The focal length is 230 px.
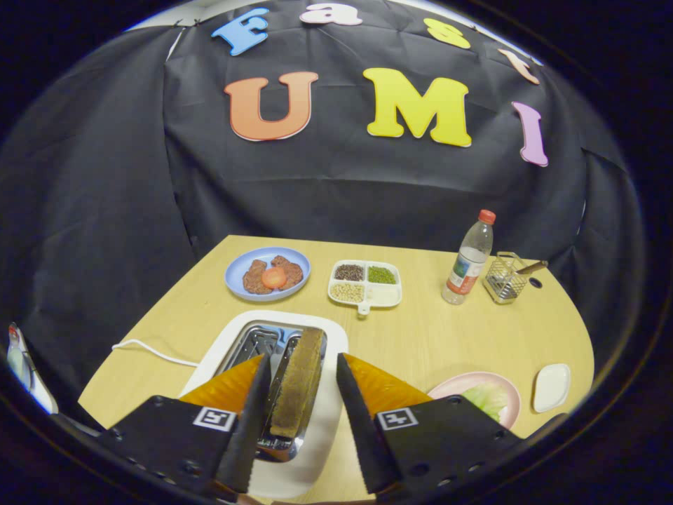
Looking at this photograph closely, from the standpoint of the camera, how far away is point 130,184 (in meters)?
0.471

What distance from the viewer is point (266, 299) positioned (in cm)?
42.7

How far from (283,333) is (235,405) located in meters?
0.129

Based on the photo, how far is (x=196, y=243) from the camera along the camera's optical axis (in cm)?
80.7

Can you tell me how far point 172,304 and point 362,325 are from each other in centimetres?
41.5

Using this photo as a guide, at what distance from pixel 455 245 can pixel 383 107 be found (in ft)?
2.034

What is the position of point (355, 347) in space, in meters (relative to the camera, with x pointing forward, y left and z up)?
(0.352, -0.035, -0.184)

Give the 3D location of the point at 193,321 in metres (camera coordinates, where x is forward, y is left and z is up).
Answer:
(0.365, 0.283, -0.159)

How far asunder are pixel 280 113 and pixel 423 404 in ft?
2.629

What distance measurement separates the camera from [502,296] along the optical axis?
43.6 cm

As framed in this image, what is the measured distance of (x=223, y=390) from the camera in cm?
8.0

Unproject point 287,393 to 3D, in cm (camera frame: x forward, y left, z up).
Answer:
(9.8, 2.4, -8.8)

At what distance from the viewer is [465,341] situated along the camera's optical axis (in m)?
0.355

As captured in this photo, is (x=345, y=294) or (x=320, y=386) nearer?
(x=320, y=386)

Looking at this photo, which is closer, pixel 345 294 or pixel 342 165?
pixel 345 294

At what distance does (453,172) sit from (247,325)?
78.2 cm

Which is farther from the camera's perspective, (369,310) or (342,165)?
(342,165)

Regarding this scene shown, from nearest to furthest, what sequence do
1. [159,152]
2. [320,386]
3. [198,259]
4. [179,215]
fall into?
[320,386]
[159,152]
[179,215]
[198,259]

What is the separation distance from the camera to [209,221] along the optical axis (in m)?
0.749

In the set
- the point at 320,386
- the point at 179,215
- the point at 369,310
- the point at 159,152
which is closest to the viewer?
the point at 320,386

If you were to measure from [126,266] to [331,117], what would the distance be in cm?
89.2

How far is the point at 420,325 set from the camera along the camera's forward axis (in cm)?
39.8

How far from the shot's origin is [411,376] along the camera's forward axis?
29.4 cm
